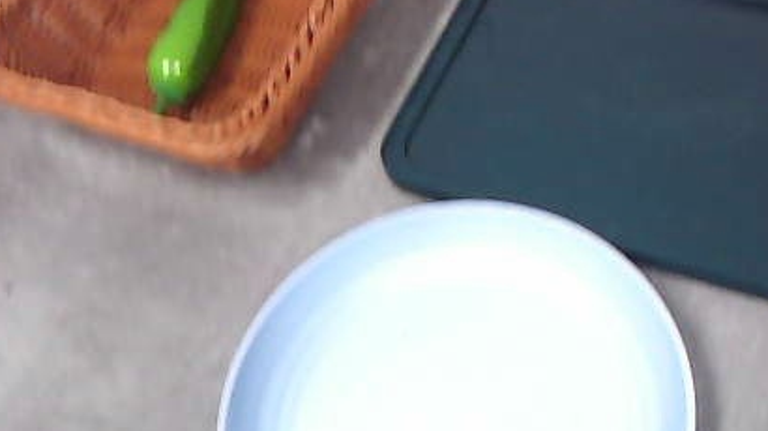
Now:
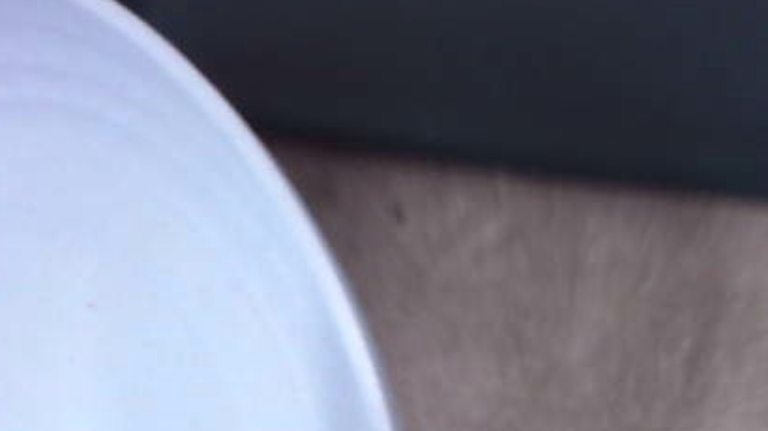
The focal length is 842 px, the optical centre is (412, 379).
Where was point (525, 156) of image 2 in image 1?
[677, 260]
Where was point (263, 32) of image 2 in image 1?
[509, 159]
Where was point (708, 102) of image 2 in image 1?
out of view
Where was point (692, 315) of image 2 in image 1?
out of view
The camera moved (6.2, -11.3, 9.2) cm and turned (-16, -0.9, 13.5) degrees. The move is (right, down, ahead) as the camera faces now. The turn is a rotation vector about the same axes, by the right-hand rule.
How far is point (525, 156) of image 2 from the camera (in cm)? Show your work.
Match in image 1: (677, 260)
Lens distortion: small
With the camera's turn undone = (677, 260) rotated by (16, 0.9, -13.5) degrees = (649, -65)
Disparity in y = -65 − 156 = -221 px
Pixels from centre = -65 − 379 = -444 px
Depth = (focal length × move down − pixels from centre × move ahead) ÷ disparity = (842 × (-11.3) − (-444) × 9.2) ÷ (-221) = (-9514.6 − (-4084.8)) ÷ (-221) = -5429.8 ÷ (-221) = 24.6 cm
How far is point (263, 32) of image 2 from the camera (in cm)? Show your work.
Match in image 1: (509, 159)
Lens distortion: small
With the camera's turn undone = (509, 159) rotated by (16, 0.9, -13.5) degrees = (444, -140)
Disparity in x = 444 − 263 = 181 px
Pixels from centre = 444 − 412 = 32 px
Depth = (focal length × move right − pixels from centre × move ahead) ÷ disparity = (842 × 6.2 − 32 × 9.2) ÷ 181 = (5220.4 − 294.4) ÷ 181 = 4926 ÷ 181 = 27.2 cm
